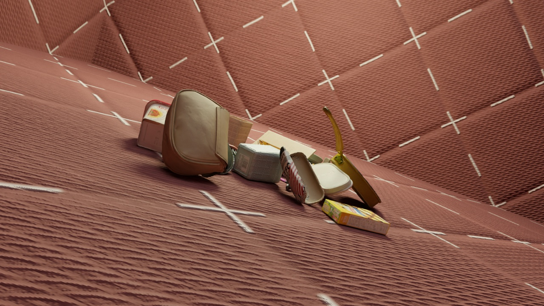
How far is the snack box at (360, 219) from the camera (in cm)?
92.5
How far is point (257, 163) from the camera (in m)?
1.000
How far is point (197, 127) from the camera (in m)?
0.829
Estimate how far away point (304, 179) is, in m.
0.942
